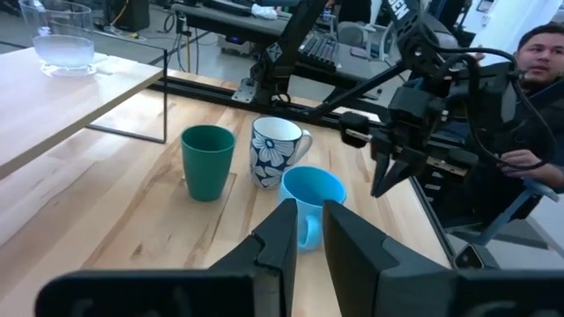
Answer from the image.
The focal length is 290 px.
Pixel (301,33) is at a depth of 63.2 cm.
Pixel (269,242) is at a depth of 7.0 cm.
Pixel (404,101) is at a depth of 36.0 cm.
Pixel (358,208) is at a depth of 51.2 cm.
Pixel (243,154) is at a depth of 58.5 cm.
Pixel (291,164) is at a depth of 48.6 cm.
